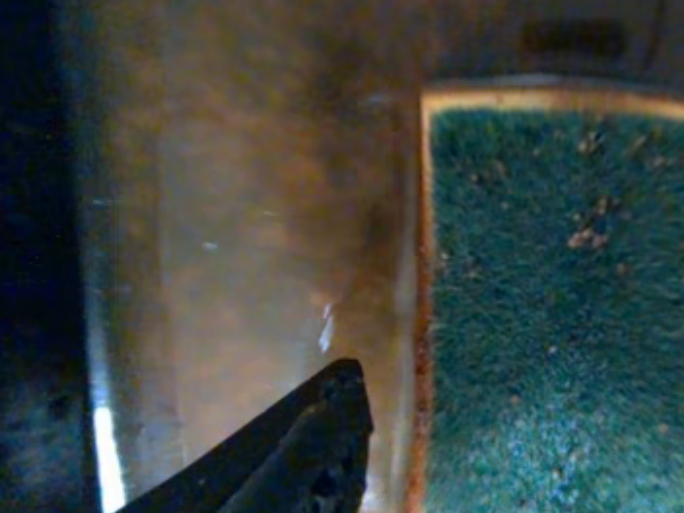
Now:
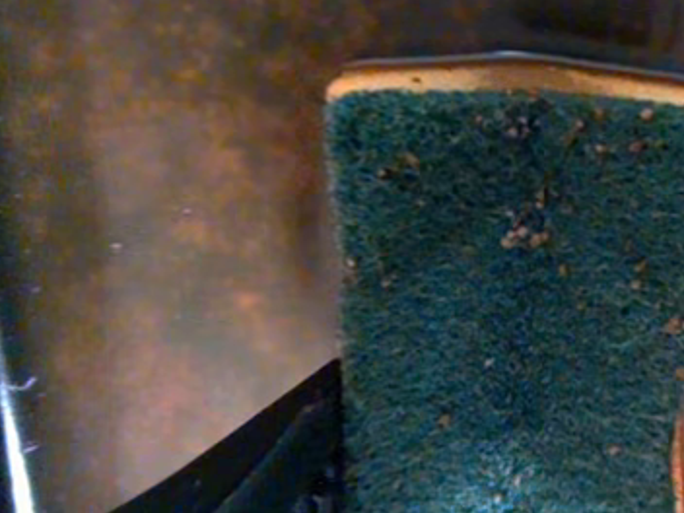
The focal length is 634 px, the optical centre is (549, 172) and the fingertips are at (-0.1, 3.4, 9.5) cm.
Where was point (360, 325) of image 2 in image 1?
[449, 311]
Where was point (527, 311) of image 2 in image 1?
[587, 304]
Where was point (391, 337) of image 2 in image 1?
[474, 322]
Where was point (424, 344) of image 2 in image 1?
[501, 330]
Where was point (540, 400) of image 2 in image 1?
[596, 384]
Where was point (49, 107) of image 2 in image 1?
[153, 122]
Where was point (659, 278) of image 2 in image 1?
out of view
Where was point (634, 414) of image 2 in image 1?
out of view
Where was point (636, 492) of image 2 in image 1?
[682, 464]
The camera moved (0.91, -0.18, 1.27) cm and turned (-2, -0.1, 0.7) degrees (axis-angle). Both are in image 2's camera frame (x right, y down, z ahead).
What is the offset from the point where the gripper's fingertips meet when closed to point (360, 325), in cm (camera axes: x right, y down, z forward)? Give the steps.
In image 1: (449, 311)
Lens distortion: small
Without the rotation = (449, 311) rotated by (2, 0.1, -0.7) degrees = (452, 289)
Parallax in x = 452 - 360 = 92 px
Pixels from centre = 452 - 549 = -97 px
Depth = (focal length × move right - pixels from centre × move ahead) / parallax = (634 × 0.91 - (-97) × 1.27) / 92 = (576.94 - (-123.19)) / 92 = 700.13 / 92 = 7.6 cm
Right of the camera = (x - centre x) × depth / focal length = (360 - 549) × 7.6 / 634 = -2.3 cm
Down from the camera = (y - centre y) × depth / focal length = (325 - 172) × 7.6 / 634 = 1.8 cm
From the fingertips = (right, down, depth) - fingertips = (-2.3, 1.8, 7.6) - (-0.1, 3.4, 9.5) = (-2.2, -1.6, -1.9) cm
Between the fingers? no
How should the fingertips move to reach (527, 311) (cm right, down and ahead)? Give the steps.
In image 1: (587, 304)
Lens distortion: small
Without the rotation = (587, 304) rotated by (2, 0.1, -0.7) degrees = (589, 281)
Parallax in x = 589 - 527 = 62 px
Pixels from centre = 589 - 549 = 40 px
Depth = (focal length × move right - pixels from centre × move ahead) / parallax = (634 × 0.91 - 40 × 1.27) / 62 = (576.94 - 50.8) / 62 = 526.14 / 62 = 8.5 cm
Right of the camera = (x - centre x) × depth / focal length = (527 - 549) × 8.5 / 634 = -0.3 cm
Down from the camera = (y - centre y) × depth / focal length = (311 - 172) × 8.5 / 634 = 1.9 cm
From the fingertips = (right, down, depth) - fingertips = (-0.3, 1.9, 8.5) - (-0.1, 3.4, 9.5) = (-0.2, -1.5, -1.0) cm
Between the fingers? no
